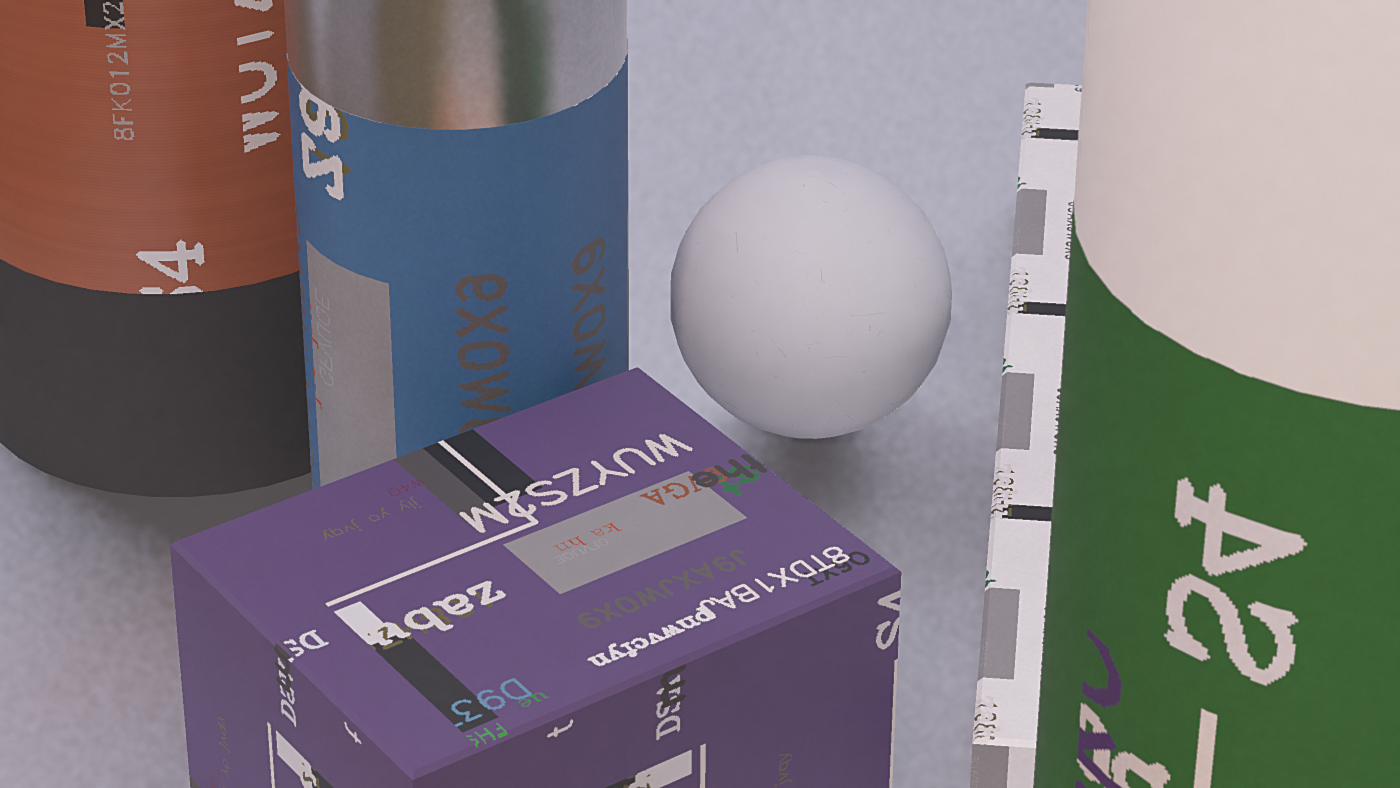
Query: Roughly how far is the spot at pixel x=832, y=421 from the ball at x=810, y=297 in the actual scene?
Result: 2.5 cm
Query: For this image, determine the depth of the ball at x=810, y=297.
Result: 63.2 cm
Query: How far does the spot at pixel x=1313, y=427 lie from the point of view of this shot?
Result: 40.3 cm
Query: Between the spot at pixel x=171, y=24 and the spot at pixel x=314, y=703, how far is it?
Result: 12.4 cm
Query: Can you tell how much farther the camera is from the spot at pixel x=832, y=421 than from the spot at pixel x=314, y=703?
Result: 11.5 cm
